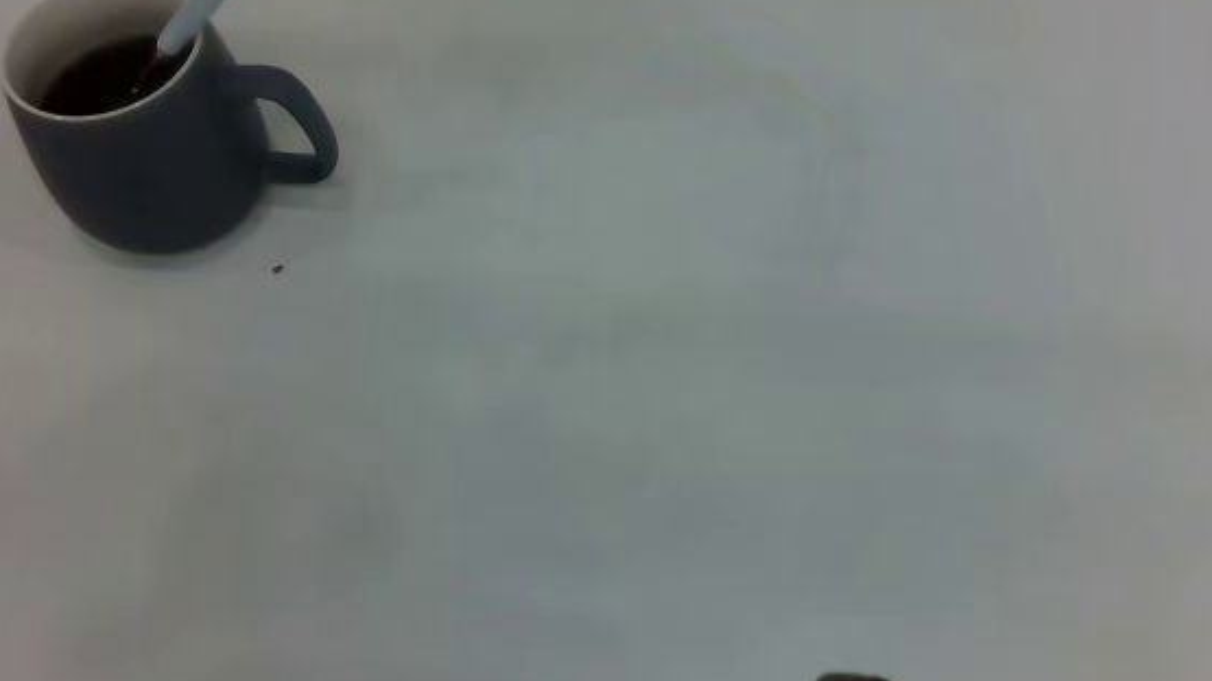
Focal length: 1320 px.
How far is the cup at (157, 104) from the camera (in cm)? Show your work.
True size ≈ 9.2 cm
Opposite edges: (37, 172), (235, 61)
Apparent size = √((235 − 37)² + (172 − 61)²) = 227 px
Depth = focal length × true size / apparent size = 1320 × 9.2 / 227 = 53.5 cm
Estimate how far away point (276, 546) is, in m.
0.520
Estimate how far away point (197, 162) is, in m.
0.551
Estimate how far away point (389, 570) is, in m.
0.514
